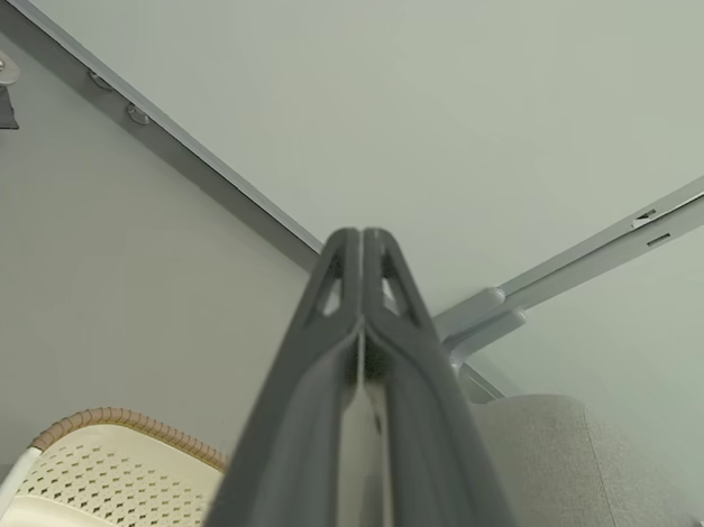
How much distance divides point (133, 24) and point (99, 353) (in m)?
0.392

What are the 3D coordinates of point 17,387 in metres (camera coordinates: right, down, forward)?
(-0.313, 0.116, 0.515)

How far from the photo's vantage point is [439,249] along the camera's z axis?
86.7 cm

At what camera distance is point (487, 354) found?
3.397ft

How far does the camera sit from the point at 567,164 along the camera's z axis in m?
0.753

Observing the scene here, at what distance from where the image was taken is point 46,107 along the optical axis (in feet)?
2.235

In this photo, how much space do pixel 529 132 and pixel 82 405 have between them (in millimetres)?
619

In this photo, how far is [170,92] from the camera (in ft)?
2.305

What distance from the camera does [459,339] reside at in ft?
3.240

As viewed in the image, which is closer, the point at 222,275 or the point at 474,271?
the point at 222,275

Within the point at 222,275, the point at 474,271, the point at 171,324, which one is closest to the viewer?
the point at 171,324

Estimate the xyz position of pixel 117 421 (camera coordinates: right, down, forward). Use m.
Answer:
(-0.174, 0.117, 0.414)

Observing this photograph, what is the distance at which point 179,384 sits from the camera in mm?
650

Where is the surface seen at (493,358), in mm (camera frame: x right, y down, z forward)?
(263, 174, 1039)

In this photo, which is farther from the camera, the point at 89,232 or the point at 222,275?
the point at 222,275

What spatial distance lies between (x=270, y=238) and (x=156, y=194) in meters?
0.209

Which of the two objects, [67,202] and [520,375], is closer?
[67,202]

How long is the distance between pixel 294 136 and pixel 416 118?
0.543ft

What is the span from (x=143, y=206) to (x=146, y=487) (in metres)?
0.382

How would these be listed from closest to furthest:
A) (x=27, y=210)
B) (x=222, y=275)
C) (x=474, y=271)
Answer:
(x=27, y=210), (x=222, y=275), (x=474, y=271)

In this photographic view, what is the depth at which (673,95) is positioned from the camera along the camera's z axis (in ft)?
2.223

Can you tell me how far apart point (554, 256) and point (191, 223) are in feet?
1.820

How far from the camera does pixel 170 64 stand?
0.676 m
